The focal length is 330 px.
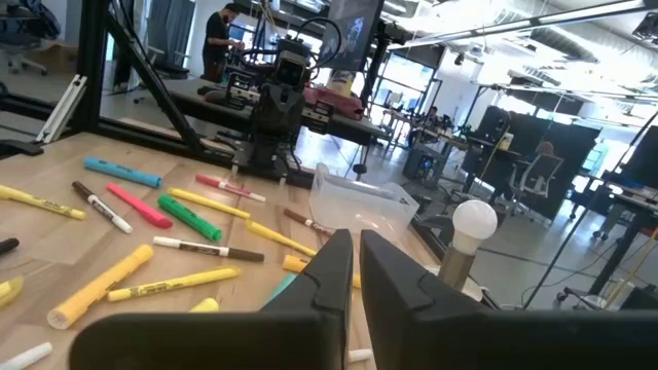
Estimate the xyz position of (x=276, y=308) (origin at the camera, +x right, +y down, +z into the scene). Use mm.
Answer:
(-9, 22, 59)

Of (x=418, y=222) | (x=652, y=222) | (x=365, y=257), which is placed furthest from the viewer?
(x=652, y=222)

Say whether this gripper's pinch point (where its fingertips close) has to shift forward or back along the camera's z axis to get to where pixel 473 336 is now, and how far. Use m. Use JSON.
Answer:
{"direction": "back", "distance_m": 0.067}

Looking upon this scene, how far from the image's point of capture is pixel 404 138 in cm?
511.7

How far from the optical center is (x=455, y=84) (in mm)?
4981

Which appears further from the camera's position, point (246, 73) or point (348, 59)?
point (348, 59)

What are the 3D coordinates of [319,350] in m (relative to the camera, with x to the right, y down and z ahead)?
(-0.001, 0.018, 0.036)

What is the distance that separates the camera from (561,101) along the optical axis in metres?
4.802

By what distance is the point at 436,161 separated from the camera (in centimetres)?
460.8

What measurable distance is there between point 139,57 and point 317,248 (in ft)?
1.648

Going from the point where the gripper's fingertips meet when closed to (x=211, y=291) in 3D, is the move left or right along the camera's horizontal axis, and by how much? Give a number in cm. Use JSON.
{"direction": "left", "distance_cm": 13.4}

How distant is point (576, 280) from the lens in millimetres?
3338

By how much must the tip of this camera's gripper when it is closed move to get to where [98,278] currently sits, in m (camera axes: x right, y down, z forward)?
(-0.233, 0.071, 0.215)

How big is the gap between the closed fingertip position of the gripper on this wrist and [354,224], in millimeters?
513

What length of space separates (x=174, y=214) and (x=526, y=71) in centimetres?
558.8

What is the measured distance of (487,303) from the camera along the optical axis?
0.483 meters

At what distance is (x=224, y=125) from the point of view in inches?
40.41

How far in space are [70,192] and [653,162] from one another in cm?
336.2

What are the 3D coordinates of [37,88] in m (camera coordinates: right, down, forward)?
(-2.931, -0.995, 3.365)

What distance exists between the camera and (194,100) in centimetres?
100.3

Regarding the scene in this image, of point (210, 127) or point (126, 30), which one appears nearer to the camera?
point (126, 30)

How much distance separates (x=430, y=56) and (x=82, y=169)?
523.3cm

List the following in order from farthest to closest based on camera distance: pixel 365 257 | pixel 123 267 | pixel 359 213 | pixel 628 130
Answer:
pixel 628 130
pixel 359 213
pixel 123 267
pixel 365 257

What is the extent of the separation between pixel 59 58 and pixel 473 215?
17.017ft

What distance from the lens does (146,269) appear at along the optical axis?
357mm

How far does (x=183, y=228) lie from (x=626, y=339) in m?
0.477

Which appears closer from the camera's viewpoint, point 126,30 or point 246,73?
point 246,73
